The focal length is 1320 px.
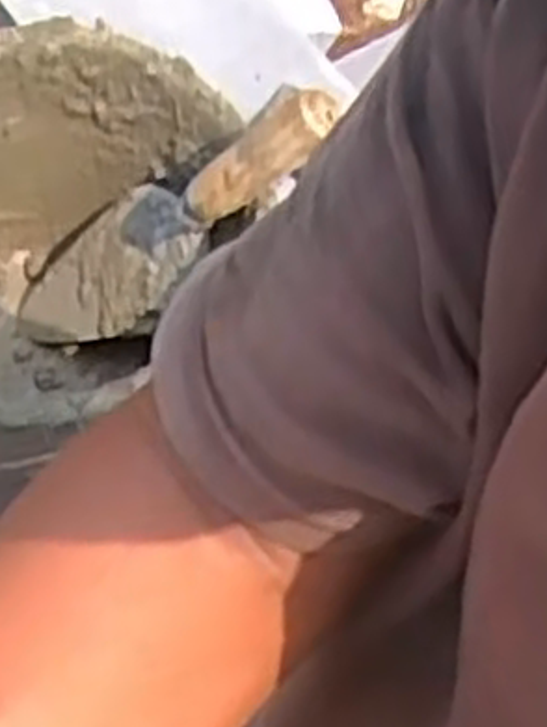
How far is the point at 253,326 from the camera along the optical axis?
0.312m

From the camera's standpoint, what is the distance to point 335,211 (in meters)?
0.290

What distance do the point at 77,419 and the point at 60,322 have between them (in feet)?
0.732

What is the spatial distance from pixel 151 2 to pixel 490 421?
0.806 metres

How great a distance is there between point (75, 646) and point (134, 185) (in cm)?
59.1

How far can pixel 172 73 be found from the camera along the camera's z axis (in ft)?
2.709

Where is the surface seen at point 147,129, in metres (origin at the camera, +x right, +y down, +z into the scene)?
(-0.083, -0.155, 0.865)

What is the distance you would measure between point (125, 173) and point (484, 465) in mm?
643

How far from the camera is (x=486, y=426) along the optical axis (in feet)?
0.895

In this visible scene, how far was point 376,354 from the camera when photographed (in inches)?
10.99

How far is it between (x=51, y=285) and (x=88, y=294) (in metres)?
0.035

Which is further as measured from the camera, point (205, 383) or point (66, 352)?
point (66, 352)

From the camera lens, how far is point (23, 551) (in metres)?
0.327

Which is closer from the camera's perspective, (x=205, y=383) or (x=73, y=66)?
(x=205, y=383)

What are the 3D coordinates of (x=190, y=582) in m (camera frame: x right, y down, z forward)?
(-0.021, 0.053, 0.331)

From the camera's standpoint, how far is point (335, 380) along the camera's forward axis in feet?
0.943

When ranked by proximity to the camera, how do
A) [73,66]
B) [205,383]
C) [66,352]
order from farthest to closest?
[66,352]
[73,66]
[205,383]

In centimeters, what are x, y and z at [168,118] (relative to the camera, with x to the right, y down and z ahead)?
(-6.9, -16.1, 85.3)

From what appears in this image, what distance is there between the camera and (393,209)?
27.2cm

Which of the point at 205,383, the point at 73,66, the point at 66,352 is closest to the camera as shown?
the point at 205,383

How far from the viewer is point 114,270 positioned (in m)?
0.880

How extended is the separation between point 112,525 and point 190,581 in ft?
0.077
